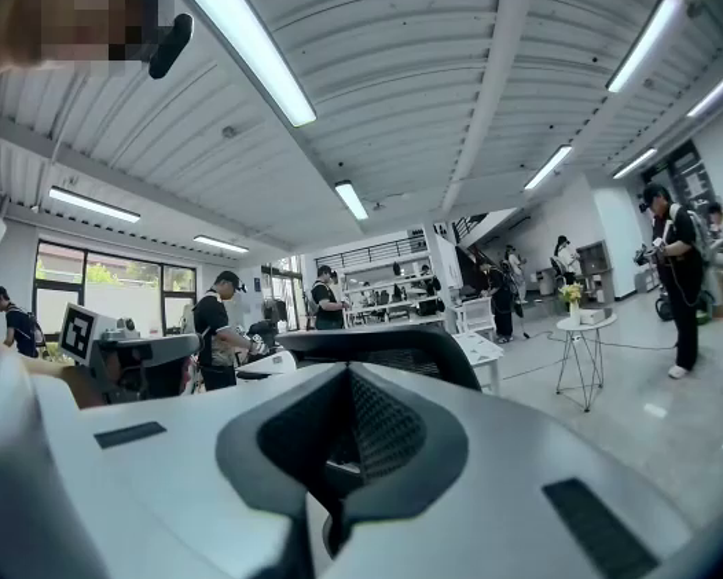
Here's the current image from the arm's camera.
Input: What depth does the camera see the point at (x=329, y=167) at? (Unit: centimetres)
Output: Approximately 235.9 centimetres.
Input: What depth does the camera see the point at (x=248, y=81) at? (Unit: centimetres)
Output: Approximately 83.9 centimetres.
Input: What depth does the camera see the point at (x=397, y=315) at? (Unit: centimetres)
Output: Approximately 443.7 centimetres.
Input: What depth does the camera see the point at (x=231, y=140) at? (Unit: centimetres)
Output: Approximately 152.5 centimetres.
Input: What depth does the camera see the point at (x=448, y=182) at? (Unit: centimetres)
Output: Approximately 299.7 centimetres.
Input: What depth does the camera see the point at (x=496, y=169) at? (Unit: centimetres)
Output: Approximately 285.7 centimetres.
